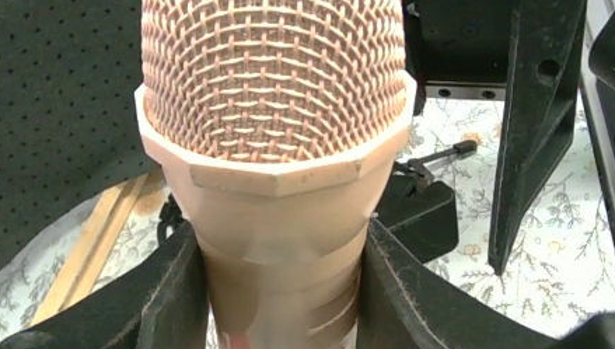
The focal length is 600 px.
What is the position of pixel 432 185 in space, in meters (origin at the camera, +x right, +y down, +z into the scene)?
(0.047, 0.004, 0.231)

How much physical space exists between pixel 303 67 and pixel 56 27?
1.592ft

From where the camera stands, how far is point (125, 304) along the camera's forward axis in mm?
86

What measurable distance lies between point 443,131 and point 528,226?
142 mm

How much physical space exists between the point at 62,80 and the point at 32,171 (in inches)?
4.69

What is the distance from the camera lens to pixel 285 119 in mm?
88

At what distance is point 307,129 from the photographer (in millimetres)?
89

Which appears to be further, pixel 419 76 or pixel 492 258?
pixel 419 76

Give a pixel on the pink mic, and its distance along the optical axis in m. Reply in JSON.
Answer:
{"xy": [268, 45], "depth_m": 0.085}

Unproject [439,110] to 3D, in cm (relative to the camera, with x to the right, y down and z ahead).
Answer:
(14.0, -7.0, 64.6)

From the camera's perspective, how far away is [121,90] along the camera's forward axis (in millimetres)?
587

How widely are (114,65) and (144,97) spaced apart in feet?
1.64

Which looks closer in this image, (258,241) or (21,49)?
(258,241)

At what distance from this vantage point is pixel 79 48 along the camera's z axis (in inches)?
20.96

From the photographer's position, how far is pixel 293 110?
0.09m

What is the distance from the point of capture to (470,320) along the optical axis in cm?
8.1

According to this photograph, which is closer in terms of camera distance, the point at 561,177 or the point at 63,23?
the point at 63,23

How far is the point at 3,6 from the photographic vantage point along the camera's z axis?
1.532ft
